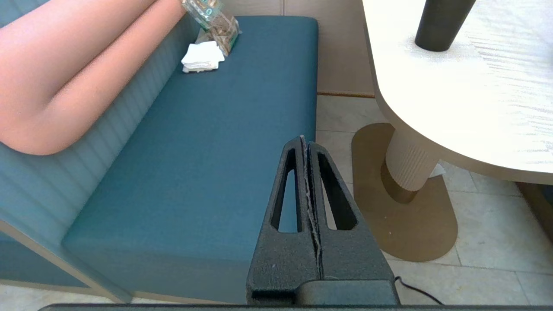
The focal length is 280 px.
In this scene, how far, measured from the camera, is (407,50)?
491mm

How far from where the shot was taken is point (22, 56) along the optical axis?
43.4 cm

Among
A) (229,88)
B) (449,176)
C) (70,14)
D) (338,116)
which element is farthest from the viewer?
(338,116)

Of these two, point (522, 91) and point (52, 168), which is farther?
point (52, 168)

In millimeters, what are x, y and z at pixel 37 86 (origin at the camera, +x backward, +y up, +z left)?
(-453, 120, 384)

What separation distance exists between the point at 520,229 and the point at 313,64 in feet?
3.249

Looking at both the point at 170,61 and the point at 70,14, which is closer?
the point at 70,14

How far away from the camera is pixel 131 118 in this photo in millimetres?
754

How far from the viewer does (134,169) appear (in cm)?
67.1

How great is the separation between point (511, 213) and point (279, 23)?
1.224m

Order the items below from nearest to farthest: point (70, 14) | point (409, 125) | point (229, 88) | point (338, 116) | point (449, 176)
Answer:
point (409, 125) → point (70, 14) → point (229, 88) → point (449, 176) → point (338, 116)

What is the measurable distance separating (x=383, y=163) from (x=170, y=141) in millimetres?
841

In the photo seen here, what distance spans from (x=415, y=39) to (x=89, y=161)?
69.9 centimetres

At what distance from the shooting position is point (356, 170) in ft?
3.973

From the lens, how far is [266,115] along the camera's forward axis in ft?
2.643

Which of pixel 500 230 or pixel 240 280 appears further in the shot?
pixel 500 230

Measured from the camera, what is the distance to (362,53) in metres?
1.473

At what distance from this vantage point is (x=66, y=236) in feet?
1.847

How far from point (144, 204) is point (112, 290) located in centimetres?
30.5

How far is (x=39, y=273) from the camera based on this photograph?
0.731 m

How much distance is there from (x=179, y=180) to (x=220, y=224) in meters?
0.158

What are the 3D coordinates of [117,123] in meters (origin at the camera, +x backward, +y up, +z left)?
(-0.698, 0.092, 0.393)

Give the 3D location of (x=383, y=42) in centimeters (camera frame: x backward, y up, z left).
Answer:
(-51.2, 21.5, -19.6)
